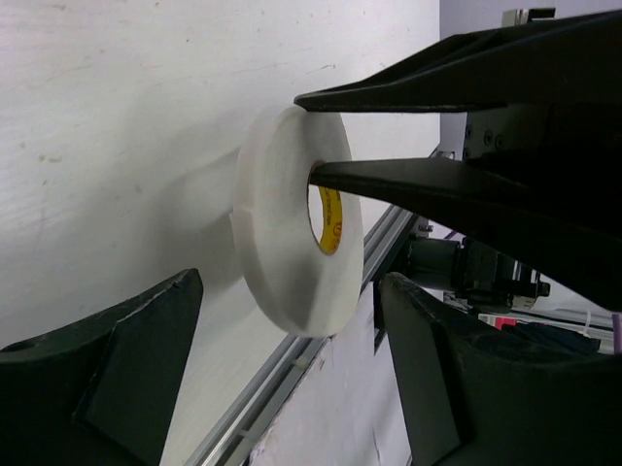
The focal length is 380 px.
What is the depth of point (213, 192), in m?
0.184
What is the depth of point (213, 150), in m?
0.182
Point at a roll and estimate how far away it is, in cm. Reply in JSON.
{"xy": [287, 215], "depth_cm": 13.8}
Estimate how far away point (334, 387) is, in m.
0.337
